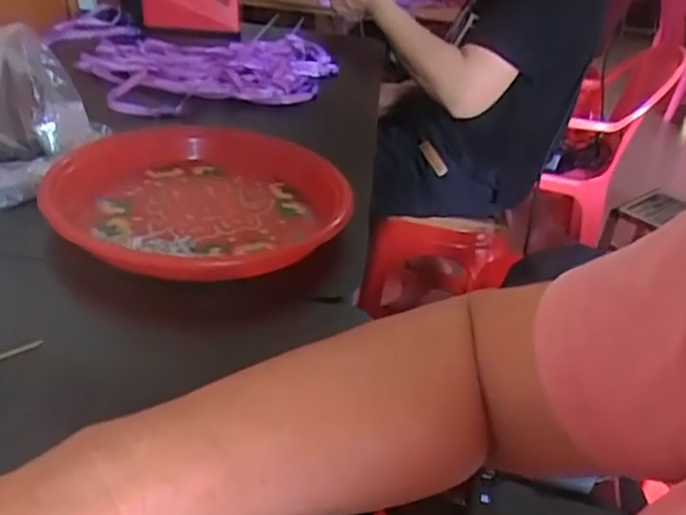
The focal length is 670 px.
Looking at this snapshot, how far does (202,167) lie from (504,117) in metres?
0.656

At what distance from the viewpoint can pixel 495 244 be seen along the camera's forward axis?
1297mm

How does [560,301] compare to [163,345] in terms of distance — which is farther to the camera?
[163,345]

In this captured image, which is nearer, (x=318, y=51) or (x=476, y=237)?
(x=318, y=51)

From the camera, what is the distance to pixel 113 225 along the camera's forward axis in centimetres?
50.9

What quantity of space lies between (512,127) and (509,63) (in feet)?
0.456

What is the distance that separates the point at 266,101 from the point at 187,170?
0.215 m

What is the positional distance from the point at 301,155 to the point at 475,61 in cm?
48.3

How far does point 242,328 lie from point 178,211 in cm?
13.2

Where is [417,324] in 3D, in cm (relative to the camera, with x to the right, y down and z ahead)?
(3.8, 3.4, 34.4)

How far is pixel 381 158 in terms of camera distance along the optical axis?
1.123 meters

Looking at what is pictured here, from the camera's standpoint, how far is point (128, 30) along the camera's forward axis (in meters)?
0.920

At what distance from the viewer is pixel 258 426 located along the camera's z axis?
267 millimetres

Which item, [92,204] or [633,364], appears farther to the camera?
[92,204]

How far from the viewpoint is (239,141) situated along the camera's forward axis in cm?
61.5

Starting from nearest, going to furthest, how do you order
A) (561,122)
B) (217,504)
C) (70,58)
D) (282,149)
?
(217,504) < (282,149) < (70,58) < (561,122)

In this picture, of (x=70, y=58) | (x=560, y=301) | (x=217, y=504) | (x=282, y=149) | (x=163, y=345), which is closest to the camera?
(x=217, y=504)

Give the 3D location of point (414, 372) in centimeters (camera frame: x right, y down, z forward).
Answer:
(3.3, 5.4, 31.4)

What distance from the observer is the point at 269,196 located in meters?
0.574

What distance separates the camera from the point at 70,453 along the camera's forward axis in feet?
0.789

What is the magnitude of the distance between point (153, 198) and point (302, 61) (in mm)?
411

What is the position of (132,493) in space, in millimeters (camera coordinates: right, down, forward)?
(-72, 81, 228)

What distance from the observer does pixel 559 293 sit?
0.310 metres
